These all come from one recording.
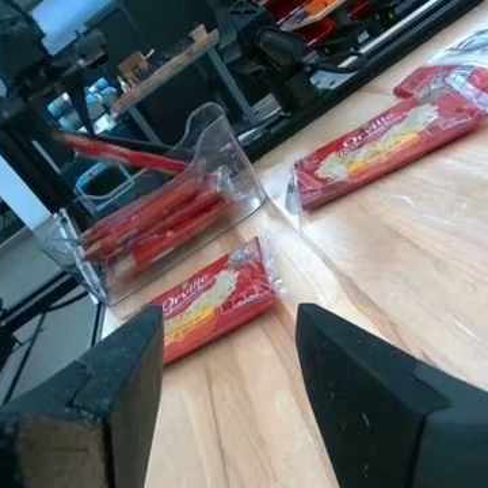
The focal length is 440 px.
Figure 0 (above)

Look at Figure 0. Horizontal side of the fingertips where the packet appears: right
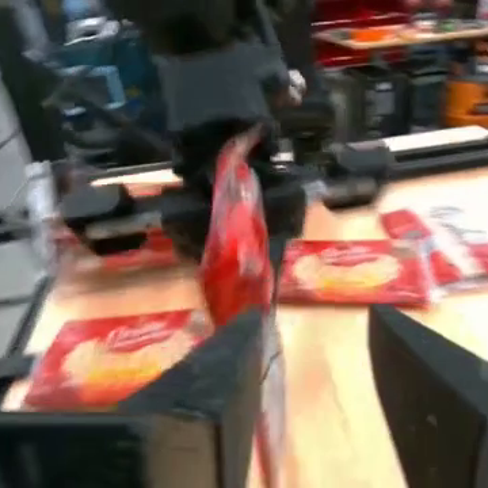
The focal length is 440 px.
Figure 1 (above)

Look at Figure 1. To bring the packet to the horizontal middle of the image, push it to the left.
